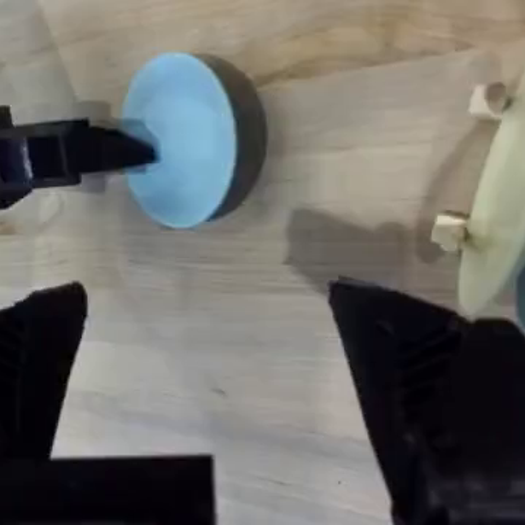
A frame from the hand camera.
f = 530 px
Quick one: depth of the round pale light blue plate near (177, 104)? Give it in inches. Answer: 13.9 in or so.
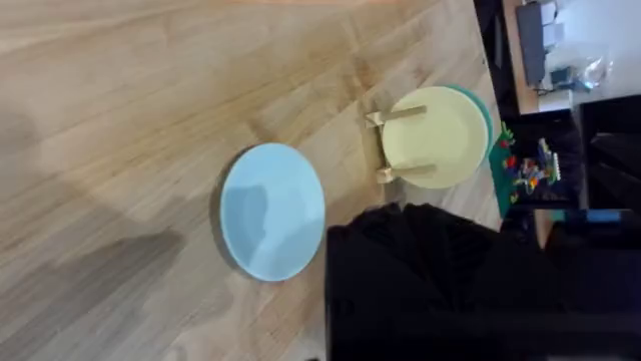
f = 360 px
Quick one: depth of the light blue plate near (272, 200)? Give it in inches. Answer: 12.0 in or so.
